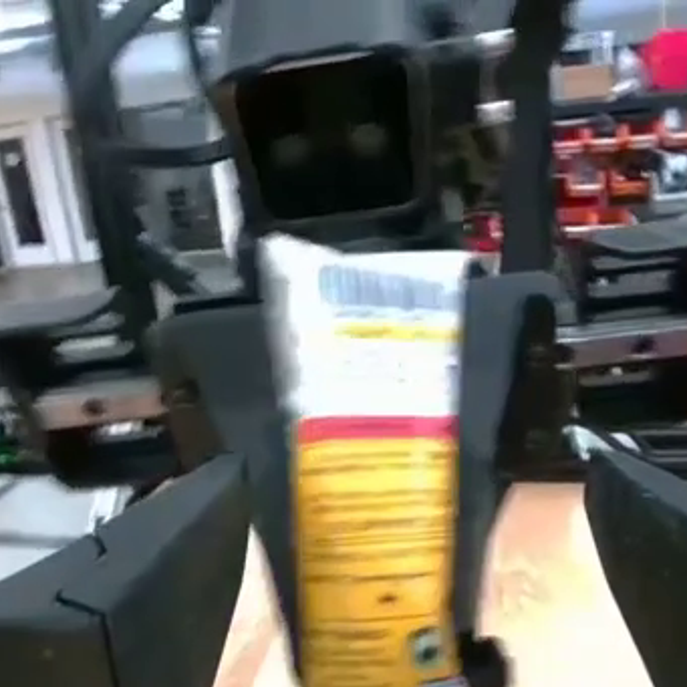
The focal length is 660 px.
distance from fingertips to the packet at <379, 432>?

Approx. 0.4 inches

